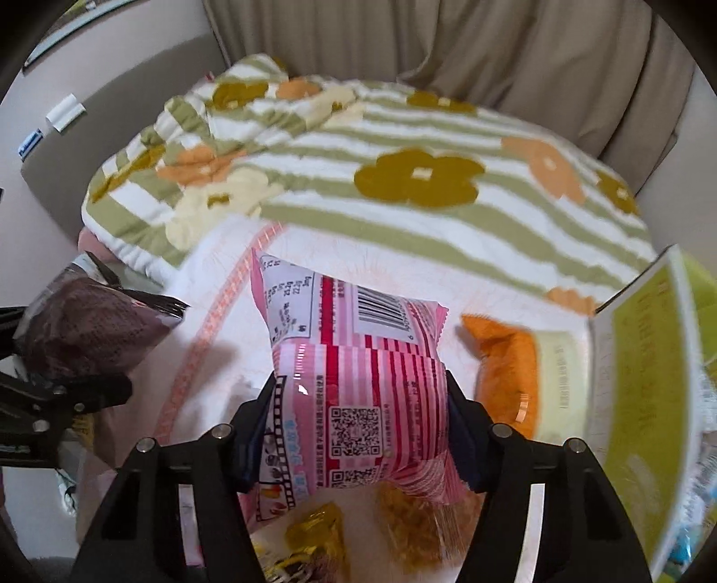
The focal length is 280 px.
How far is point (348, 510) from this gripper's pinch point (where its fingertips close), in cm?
10.1

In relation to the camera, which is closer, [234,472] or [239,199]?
[234,472]

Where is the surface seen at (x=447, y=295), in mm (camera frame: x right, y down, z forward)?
(72, -9, 220)

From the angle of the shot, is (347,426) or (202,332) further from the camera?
(202,332)

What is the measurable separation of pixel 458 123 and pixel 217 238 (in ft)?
2.593

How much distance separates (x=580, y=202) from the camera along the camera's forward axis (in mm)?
532

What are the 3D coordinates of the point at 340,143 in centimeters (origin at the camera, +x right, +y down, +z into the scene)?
(-5.0, -43.4, 64.5)

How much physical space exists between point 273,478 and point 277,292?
0.219ft

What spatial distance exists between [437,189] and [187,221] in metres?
0.516

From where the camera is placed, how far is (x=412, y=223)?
450mm

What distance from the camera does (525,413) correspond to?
0.404 feet

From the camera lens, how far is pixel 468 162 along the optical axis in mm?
547

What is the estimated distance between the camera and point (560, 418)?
0.393 ft

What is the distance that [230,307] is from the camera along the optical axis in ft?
0.714

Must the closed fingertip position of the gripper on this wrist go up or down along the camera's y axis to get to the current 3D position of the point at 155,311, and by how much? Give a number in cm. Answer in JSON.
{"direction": "up", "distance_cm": 3.4}

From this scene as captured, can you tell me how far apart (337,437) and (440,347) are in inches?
5.47

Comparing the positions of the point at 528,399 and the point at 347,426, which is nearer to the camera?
the point at 347,426

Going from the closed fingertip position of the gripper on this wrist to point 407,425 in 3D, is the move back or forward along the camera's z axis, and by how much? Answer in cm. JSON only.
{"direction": "back", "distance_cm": 4.6}

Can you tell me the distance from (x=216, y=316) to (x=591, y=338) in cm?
34.9

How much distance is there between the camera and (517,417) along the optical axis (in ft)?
0.407

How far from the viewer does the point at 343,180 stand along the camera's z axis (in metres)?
0.548

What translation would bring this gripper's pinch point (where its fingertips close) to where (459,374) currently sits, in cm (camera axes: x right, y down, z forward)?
(7.2, 1.4, 5.9)

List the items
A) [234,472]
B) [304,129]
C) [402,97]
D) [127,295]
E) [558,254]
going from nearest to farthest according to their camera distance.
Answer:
[234,472] → [127,295] → [558,254] → [304,129] → [402,97]

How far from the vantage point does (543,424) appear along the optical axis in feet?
0.392

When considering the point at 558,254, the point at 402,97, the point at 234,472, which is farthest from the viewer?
the point at 402,97

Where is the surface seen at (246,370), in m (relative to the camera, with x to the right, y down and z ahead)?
(-0.085, 0.049, 0.193)

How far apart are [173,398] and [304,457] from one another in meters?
0.175
